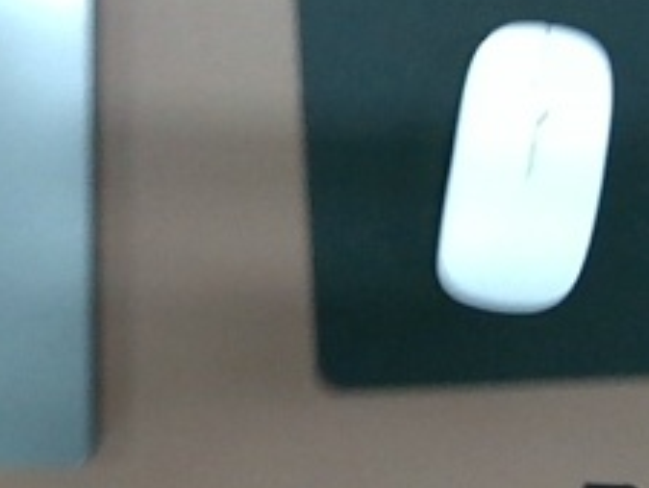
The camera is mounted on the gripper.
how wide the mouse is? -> about 0.062 m
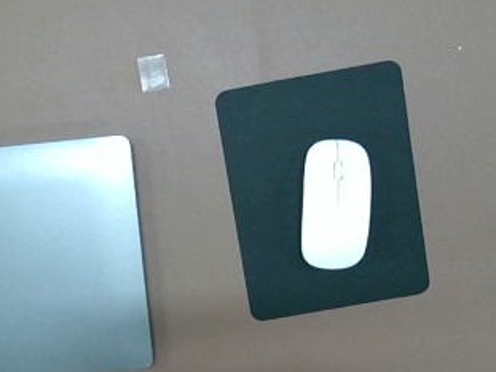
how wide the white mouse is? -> about 0.059 m
